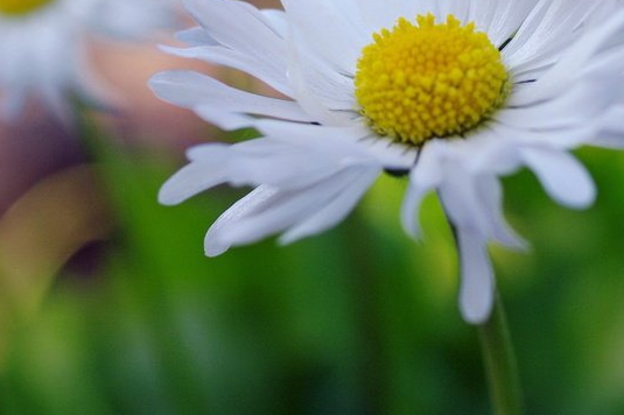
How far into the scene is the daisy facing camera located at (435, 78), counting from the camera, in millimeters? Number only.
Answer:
233
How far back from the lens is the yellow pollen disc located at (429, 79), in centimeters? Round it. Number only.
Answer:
23
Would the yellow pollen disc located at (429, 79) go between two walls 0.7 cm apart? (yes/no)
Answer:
no
